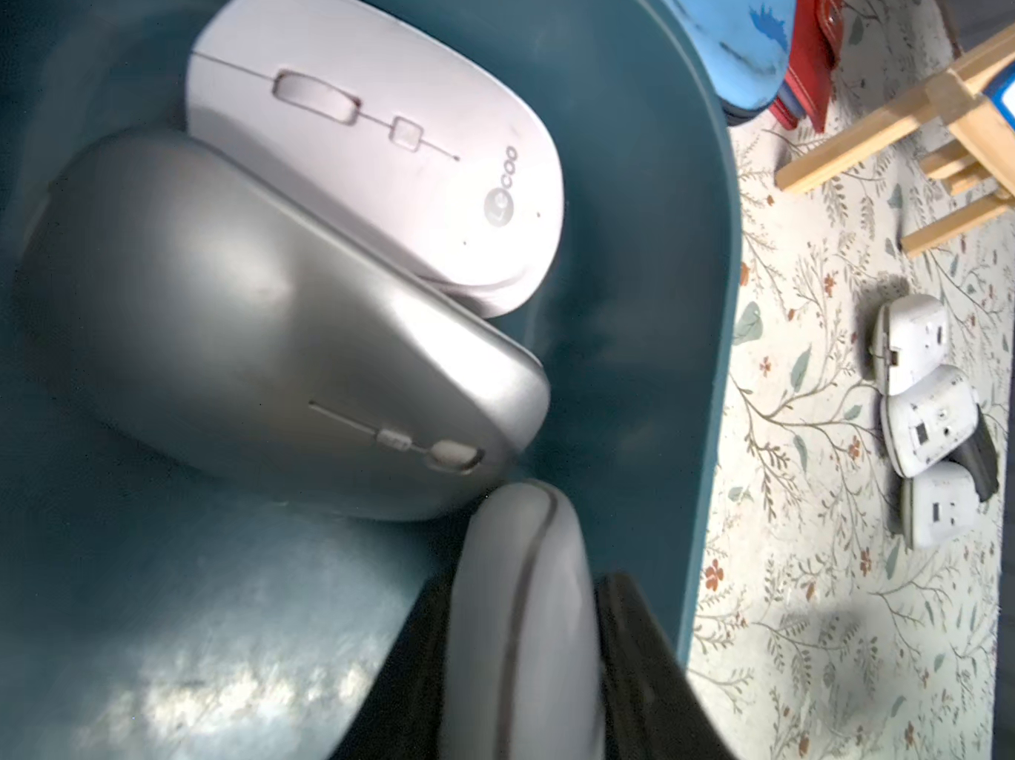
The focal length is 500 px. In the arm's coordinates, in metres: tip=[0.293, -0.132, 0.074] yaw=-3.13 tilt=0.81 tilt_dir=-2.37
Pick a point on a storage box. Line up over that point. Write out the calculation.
Storage box: at (718, 258)
Going straight down, the gripper lands at: (402, 519)
Error right in the image ≈ 0.058 m
Error up in the image ≈ 0.066 m
Image right, in the arm's axes = (cos(yaw), sin(yaw)) = (cos(-3.13), sin(-3.13)) = (-1.000, -0.012)
Image up, in the arm's axes = (-sin(yaw), cos(yaw)) = (0.012, -1.000)
Move = error right × image right + error up × image up = 0.058 × (-1.000, -0.012) + 0.066 × (0.012, -1.000) = (-0.057, -0.067) m
Goal = tip + move = (0.293, -0.132) + (-0.057, -0.067) = (0.236, -0.199) m
Length of the move = √((-0.057)² + (-0.067)²) = 0.088 m
Already lined up (within 0.02 m)? 0.088 ≥ 0.02, so no
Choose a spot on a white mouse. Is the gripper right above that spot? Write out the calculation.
White mouse: at (375, 133)
Going straight down, the gripper lands at: (402, 519)
Error right in the image ≈ -0.019 m
Error up in the image ≈ 0.089 m
Image right, in the arm's axes = (cos(yaw), sin(yaw)) = (cos(-3.13), sin(-3.13)) = (-1.000, -0.012)
Image up, in the arm's axes = (-sin(yaw), cos(yaw)) = (0.012, -1.000)
Move = error right × image right + error up × image up = -0.019 × (-1.000, -0.012) + 0.089 × (0.012, -1.000) = (0.020, -0.089) m
Goal = tip + move = (0.293, -0.132) + (0.020, -0.089) = (0.313, -0.221) m
Length of the move = √(0.020² + (-0.089)²) = 0.091 m
Lined up (within 0.02 m)? 0.091 ≥ 0.02, so no
